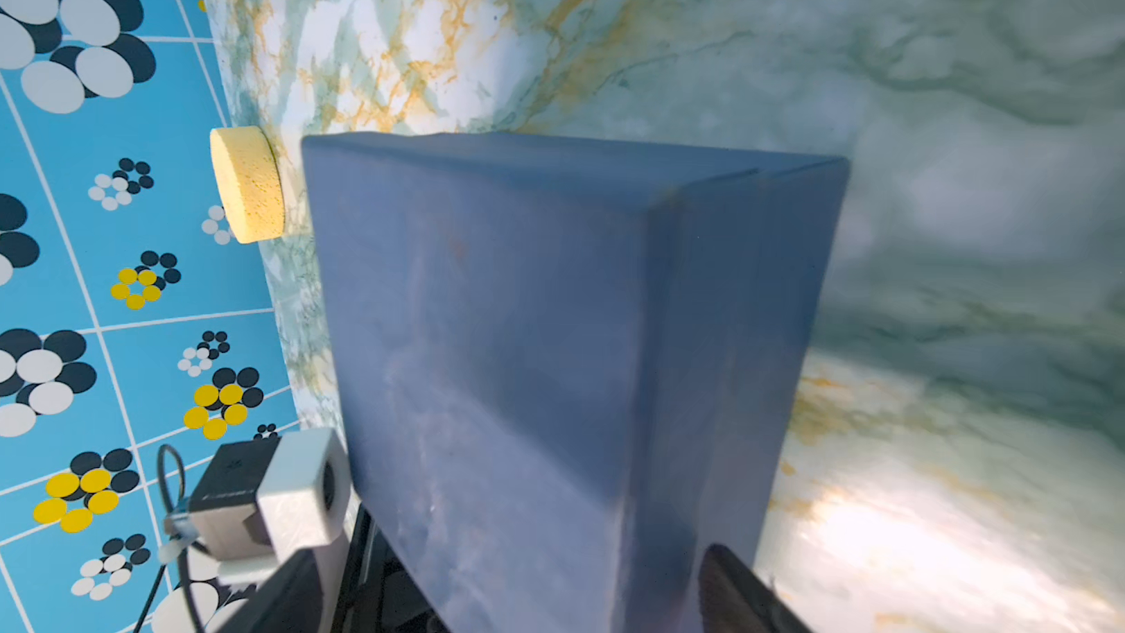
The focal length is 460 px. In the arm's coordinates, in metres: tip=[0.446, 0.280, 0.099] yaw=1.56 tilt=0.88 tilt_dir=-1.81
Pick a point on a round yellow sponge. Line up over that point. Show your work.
Round yellow sponge: at (242, 152)
Going straight down, the gripper lands at: (520, 558)
Offset right in the picture ≈ -0.421 m
Offset up in the picture ≈ 0.080 m
Picture right, in the arm's axes = (cos(yaw), sin(yaw)) = (cos(1.56), sin(1.56)) = (0.011, 1.000)
Picture up, in the arm's axes = (-sin(yaw), cos(yaw)) = (-1.000, 0.011)
Move = offset right * picture right + offset up * picture up = -0.421 * (0.011, 1.000) + 0.080 * (-1.000, 0.011) = (-0.085, -0.420) m
Target = tip + move = (0.446, 0.280) + (-0.085, -0.420) = (0.361, -0.140) m
Distance to move = sqrt((-0.085)^2 + (-0.420)^2) = 0.429 m
Lined up before moving (within 0.02 m)? 0.429 >= 0.02, so no
